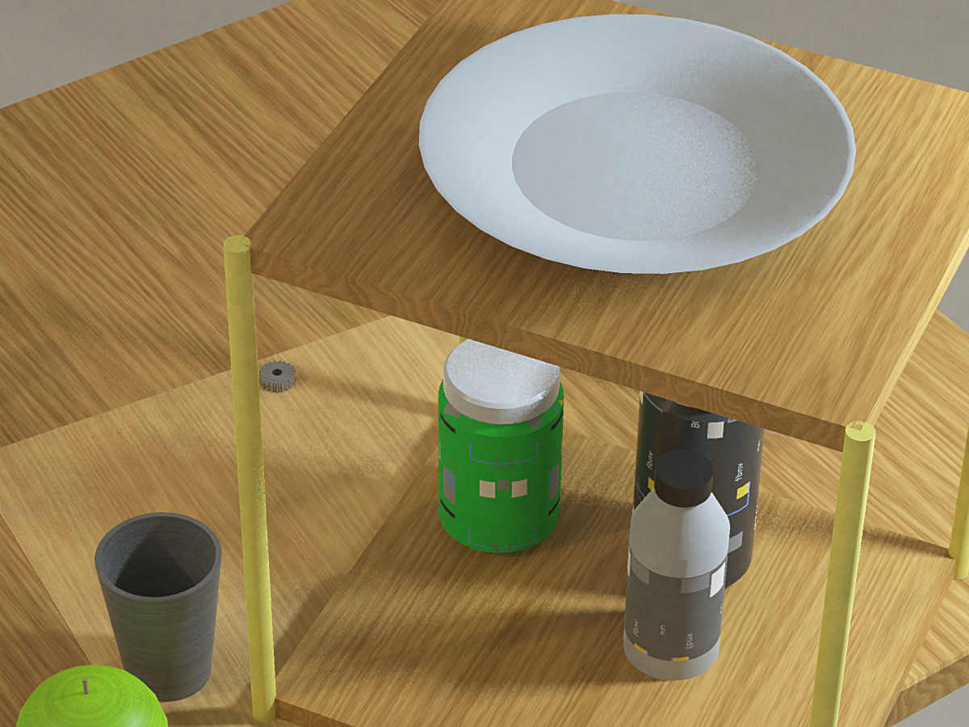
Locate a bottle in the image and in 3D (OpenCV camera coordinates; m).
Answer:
[677,571], at (0.100, 0.108, 1.498)

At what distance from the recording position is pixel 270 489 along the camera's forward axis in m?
1.684

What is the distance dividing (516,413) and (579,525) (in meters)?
0.116

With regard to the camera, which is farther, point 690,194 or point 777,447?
point 777,447

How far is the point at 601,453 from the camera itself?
5.538 ft

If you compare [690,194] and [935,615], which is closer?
[690,194]

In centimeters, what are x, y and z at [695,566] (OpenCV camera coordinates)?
(11.0, 10.5, 149.7)

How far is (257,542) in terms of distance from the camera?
145.8 centimetres

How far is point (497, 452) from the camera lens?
156.6 centimetres

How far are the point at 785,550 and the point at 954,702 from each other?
123.4 cm

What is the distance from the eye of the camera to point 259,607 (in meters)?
1.488

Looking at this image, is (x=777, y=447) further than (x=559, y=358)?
Yes

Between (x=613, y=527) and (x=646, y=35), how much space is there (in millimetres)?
324

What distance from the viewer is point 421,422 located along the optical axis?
5.675 ft

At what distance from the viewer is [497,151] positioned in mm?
1386

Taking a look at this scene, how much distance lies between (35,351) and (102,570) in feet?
0.988

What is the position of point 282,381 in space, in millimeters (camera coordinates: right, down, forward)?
(-123, 11, 1745)

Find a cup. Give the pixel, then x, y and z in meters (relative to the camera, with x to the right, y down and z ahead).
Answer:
(167, 624), at (-0.166, 0.137, 1.507)

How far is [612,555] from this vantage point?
162.4 cm
